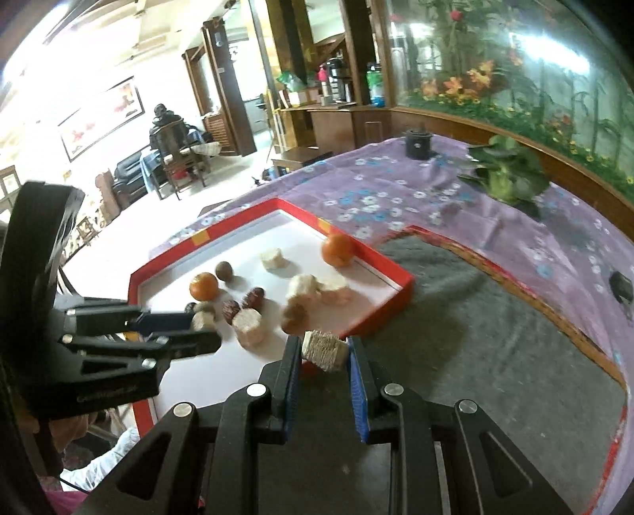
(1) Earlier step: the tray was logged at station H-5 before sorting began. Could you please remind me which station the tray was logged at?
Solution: Station H-5
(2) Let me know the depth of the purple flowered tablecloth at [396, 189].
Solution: 377 mm
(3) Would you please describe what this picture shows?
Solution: A robotic gripper holds a small pale piece over a table where a tray of assorted round and chunky items sits beside a grey mat, with a room and a planted glass display behind.
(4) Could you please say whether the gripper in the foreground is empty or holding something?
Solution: The gripper is holding a small, pale, rough-textured piece between its jaws.
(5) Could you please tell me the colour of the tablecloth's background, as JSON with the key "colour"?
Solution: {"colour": "purple"}
